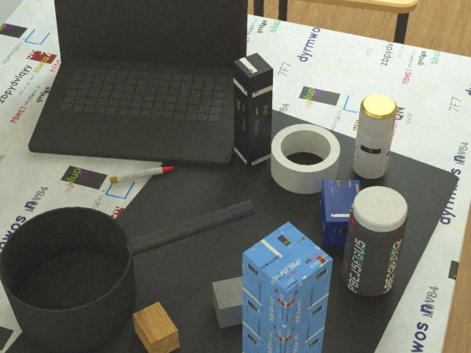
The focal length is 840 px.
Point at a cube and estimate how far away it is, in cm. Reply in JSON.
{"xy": [228, 301], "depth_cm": 109.4}
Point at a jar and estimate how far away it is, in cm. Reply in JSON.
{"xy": [374, 240], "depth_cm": 105.9}
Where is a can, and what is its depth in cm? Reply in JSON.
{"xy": [374, 136], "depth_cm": 123.0}
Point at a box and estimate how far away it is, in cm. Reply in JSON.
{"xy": [336, 209], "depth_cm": 118.5}
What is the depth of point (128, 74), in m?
1.459
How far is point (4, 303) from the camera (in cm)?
115.1
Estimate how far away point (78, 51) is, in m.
1.468
